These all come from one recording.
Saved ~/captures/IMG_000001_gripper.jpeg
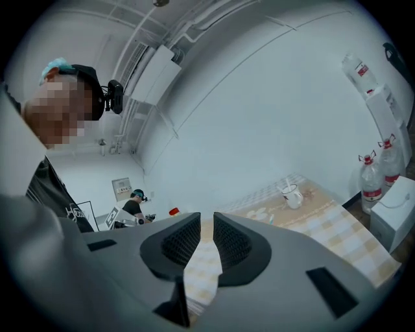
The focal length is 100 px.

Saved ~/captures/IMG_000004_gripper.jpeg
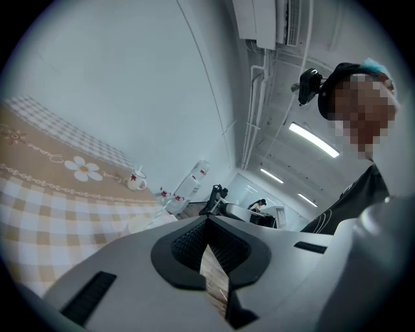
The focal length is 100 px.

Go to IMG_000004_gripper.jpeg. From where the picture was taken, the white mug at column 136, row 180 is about 40.2 cm away.
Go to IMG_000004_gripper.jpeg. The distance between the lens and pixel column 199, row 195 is 269.0 cm.
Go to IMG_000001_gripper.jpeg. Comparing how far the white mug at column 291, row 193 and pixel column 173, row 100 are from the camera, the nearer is the white mug at column 291, row 193.
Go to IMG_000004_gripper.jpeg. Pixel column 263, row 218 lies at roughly 18.8 cm from the camera.
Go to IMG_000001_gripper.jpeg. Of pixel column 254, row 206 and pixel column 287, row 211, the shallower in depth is pixel column 287, row 211.
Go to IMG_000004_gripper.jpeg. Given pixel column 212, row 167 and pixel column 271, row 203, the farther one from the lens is pixel column 271, row 203.
